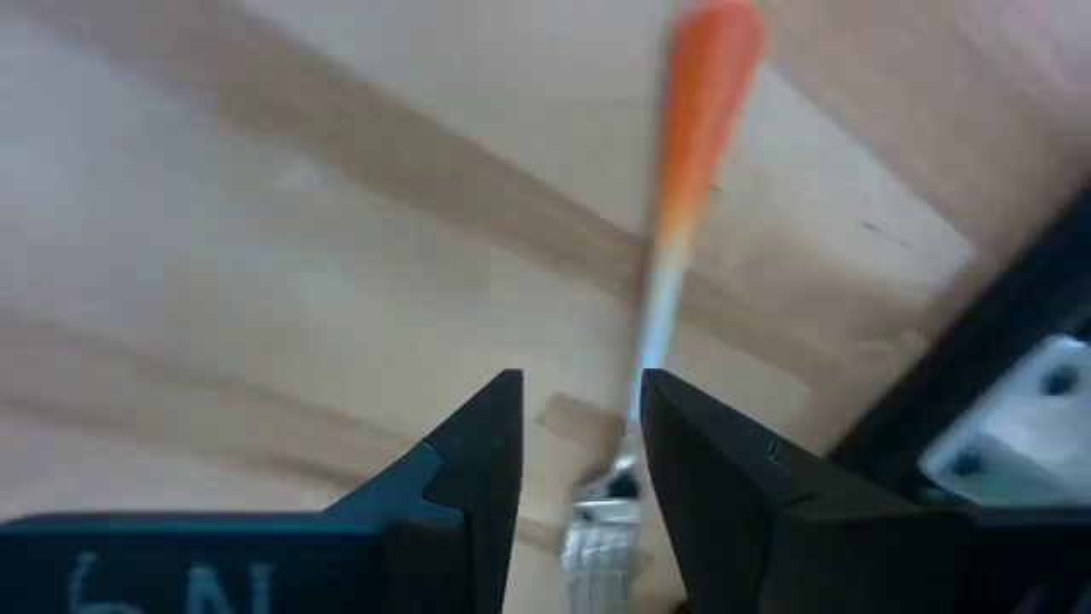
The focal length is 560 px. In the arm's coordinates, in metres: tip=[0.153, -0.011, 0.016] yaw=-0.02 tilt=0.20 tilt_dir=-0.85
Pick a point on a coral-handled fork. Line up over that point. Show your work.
Coral-handled fork: at (669, 241)
Where the gripper would land: (568, 315)
Gap right in the image ≈ 0.024 m
Gap up in the image ≈ 0.017 m
Image right, in the arm's axes = (cos(yaw), sin(yaw)) = (cos(-0.02), sin(-0.02)) = (1.000, -0.020)
Image up, in the arm's axes = (-sin(yaw), cos(yaw)) = (0.020, 1.000)
Move = gap right × image right + gap up × image up = 0.024 × (1.000, -0.020) + 0.017 × (0.020, 1.000) = (0.024, 0.017) m
Target = tip + move = (0.153, -0.011) + (0.024, 0.017) = (0.177, 0.006) m
Length of the move = √(0.024² + 0.017²) = 0.029 m
Lined up before the move (within 0.02 m)? 0.029 ≥ 0.02, so no
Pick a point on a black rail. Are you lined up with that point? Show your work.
Black rail: at (984, 338)
Where the gripper would land: (568, 315)
Gap right in the image ≈ 0.120 m
Gap up in the image ≈ -0.016 m
Image right, in the arm's axes = (cos(yaw), sin(yaw)) = (cos(-0.02), sin(-0.02)) = (1.000, -0.020)
Image up, in the arm's axes = (-sin(yaw), cos(yaw)) = (0.020, 1.000)
Move = gap right × image right + gap up × image up = 0.120 × (1.000, -0.020) + (-0.016) × (0.020, 1.000) = (0.120, -0.018) m
Target = tip + move = (0.153, -0.011) + (0.120, -0.018) = (0.273, -0.029) m
Length of the move = √(0.120² + (-0.018)²) = 0.121 m
Lined up (within 0.02 m)? 0.121 ≥ 0.02, so no
